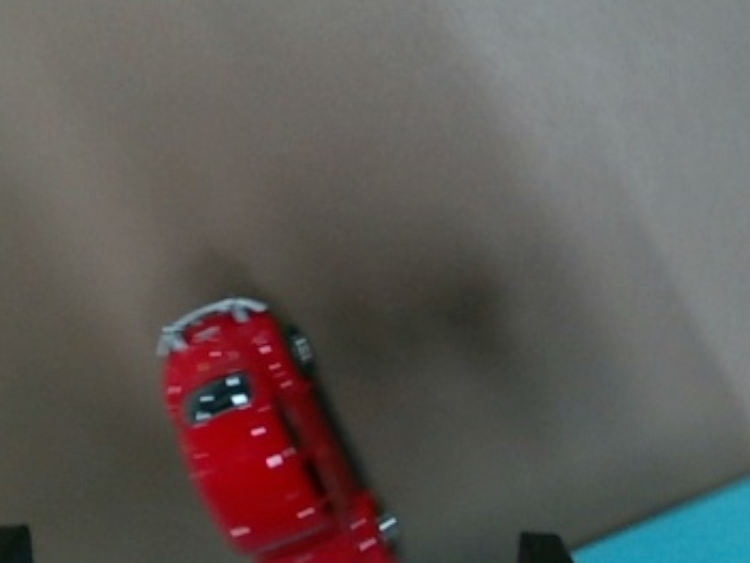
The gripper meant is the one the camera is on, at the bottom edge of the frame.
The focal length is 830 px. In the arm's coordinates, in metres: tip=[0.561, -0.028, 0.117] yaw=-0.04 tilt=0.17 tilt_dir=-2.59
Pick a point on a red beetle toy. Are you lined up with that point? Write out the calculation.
Red beetle toy: pixel (273, 461)
Spot straight below the gripper: (349, 360)
Offset right in the image ~ -0.018 m
Offset up in the image ~ -0.019 m
Image right, in the arm's axes = (cos(yaw), sin(yaw)) = (cos(-0.04), sin(-0.04)) = (0.999, -0.040)
Image up, in the arm's axes = (-sin(yaw), cos(yaw)) = (0.040, 0.999)
Move = offset right * image right + offset up * image up = -0.018 * (0.999, -0.040) + (-0.019) * (0.040, 0.999) = (-0.019, -0.018) m
Goal = tip + move = (0.561, -0.028) + (-0.019, -0.018) = (0.542, -0.046) m
Length of the move = sqrt((-0.019)**2 + (-0.018)**2) = 0.026 m
Lined up (within 0.02 m)? 0.026 >= 0.02, so no
